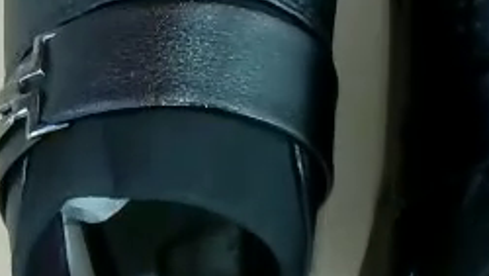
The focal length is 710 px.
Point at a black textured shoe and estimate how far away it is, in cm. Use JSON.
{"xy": [161, 136], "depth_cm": 12.2}
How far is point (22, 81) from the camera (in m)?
0.14
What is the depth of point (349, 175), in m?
0.23
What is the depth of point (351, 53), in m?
0.22
